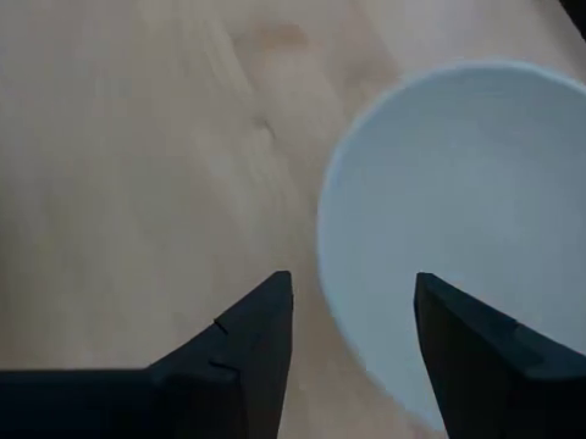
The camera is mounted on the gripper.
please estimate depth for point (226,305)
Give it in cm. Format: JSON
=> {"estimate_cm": 20.2}
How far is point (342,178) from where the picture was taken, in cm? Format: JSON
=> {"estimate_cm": 14.9}
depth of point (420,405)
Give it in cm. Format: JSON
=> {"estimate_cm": 13.4}
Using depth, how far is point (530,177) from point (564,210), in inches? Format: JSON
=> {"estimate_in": 0.9}
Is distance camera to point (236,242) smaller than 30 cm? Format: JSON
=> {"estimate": true}
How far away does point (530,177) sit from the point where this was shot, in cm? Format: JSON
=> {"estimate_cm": 19.0}
